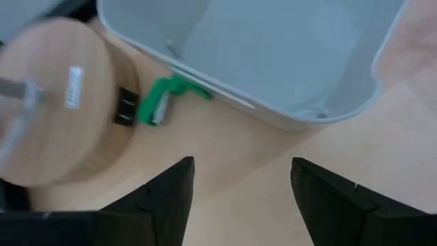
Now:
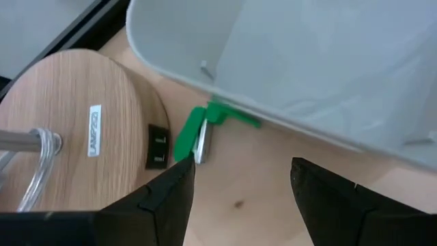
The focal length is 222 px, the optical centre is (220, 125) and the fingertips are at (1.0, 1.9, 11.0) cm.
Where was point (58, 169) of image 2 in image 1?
[40, 116]
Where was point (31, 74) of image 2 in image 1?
[24, 37]
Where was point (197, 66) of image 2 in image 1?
[163, 43]
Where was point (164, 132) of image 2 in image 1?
[133, 97]
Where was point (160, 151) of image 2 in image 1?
[127, 111]
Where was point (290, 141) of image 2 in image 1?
[235, 113]
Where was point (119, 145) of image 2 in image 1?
[92, 101]
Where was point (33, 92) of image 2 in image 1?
[25, 52]
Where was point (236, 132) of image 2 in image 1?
[192, 102]
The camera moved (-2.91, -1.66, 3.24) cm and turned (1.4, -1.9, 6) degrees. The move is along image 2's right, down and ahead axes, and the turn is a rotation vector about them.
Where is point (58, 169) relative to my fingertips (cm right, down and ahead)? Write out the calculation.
In image 1: (40, 116)
Lens distortion: small
Corrected for the turn = (40, 116) rotated by (-1.4, 1.9, -6) degrees = (52, 140)
Shift in y = 140 - 169 = -29 px
Pixels from centre = 140 - 125 = 15 px
Depth = (focal length × move down - pixels from centre × move ahead) / shift = (222 × (-1.66) - 15 × 3.24) / (-29) = (-368.52 - 48.6) / (-29) = -417.12 / (-29) = 14.4 cm
Right of the camera ≈ -10.7 cm
Down from the camera ≈ 2.9 cm
From the fingertips = (right, down, depth) - fingertips = (-10.7, 2.9, 14.4) - (1.0, 1.9, 11.0) = (-11.7, 1.0, 3.4) cm
Between the fingers? no
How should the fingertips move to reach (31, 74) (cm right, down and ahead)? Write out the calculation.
In image 1: (24, 37)
Lens distortion: small
Corrected for the turn = (24, 37) rotated by (-1.4, 1.9, -6) degrees = (31, 65)
Shift in y = 65 - 74 = -9 px, too small to triangulate
Depth by eye ≈ 17.2 cm
Right of the camera ≈ -14.8 cm
Down from the camera ≈ -4.0 cm
From the fingertips = (right, down, depth) - fingertips = (-14.8, -4.0, 17.2) - (1.0, 1.9, 11.0) = (-15.8, -5.9, 6.2) cm
Between the fingers? no
